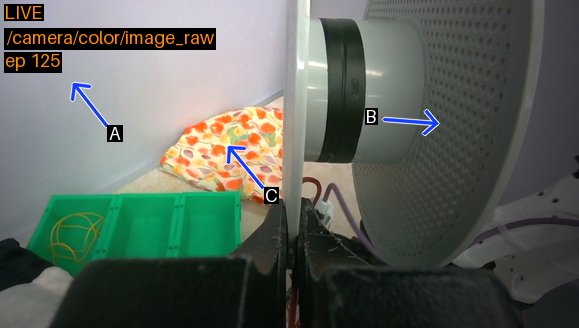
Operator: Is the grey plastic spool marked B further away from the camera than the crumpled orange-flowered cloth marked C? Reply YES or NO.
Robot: NO
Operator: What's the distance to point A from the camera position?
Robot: 52.7 centimeters
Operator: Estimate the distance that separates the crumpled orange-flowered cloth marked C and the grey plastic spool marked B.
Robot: 69.2 centimeters
